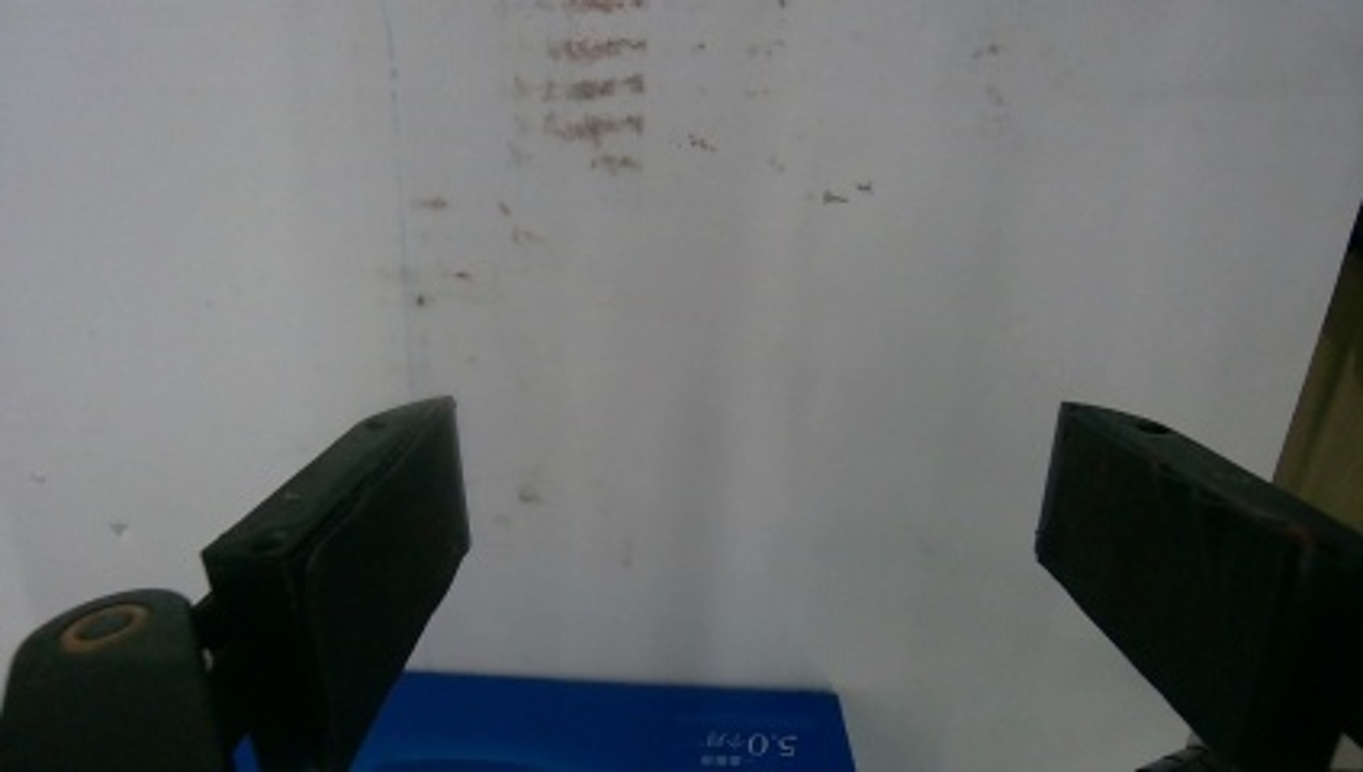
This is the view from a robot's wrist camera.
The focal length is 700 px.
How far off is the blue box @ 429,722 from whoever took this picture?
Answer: Estimated at 0.248 metres.
